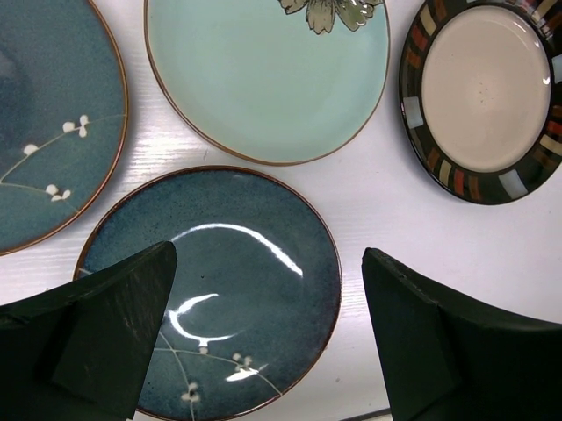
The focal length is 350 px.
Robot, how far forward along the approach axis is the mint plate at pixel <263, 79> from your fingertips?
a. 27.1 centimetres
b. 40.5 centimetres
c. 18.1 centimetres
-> c.
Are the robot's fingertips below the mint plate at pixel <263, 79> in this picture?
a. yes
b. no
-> a.
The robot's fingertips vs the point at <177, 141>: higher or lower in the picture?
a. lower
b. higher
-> a.
